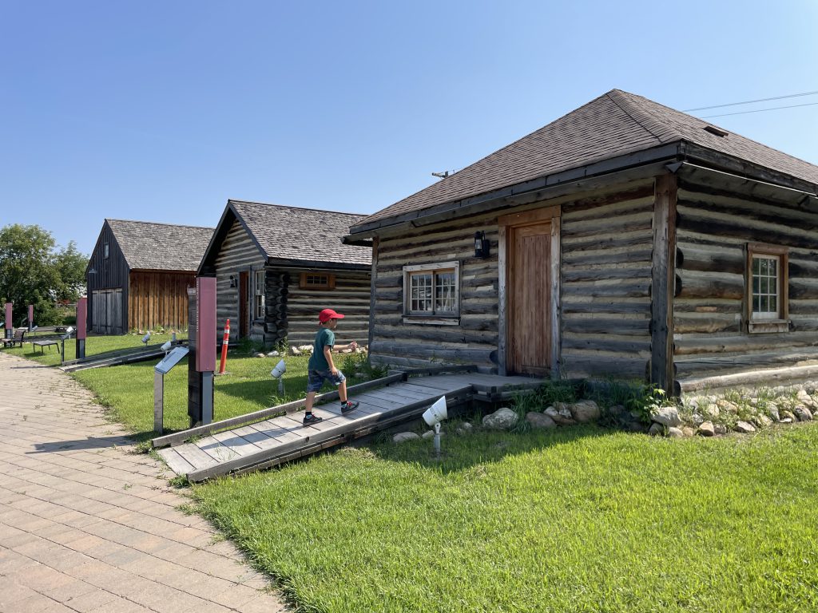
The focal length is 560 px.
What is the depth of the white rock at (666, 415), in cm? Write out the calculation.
Edge pixels: (650, 418), (680, 418)
Real span ~ 35.5 cm
Apparent span = 680 - 650 = 30 px
Distance = focal length * real span / apparent span = 560 * 35.5 / 30 = 662.7 cm
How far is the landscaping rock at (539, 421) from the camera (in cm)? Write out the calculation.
Edge pixels: (525, 420), (555, 423)
Real span ~ 38.0 cm
Apparent span = sqrt((555 - 525)**2 + (423 - 420)**2) = 30 px
Distance = focal length * real span / apparent span = 560 * 38.0 / 30 = 709.3 cm
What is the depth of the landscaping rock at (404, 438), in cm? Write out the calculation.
Edge pixels: (392, 439), (418, 435)
Real span ~ 32.4 cm
Apparent span = sqrt((418 - 392)**2 + (439 - 435)**2) = 26 px
Distance = focal length * real span / apparent span = 560 * 32.4 / 26 = 697.8 cm
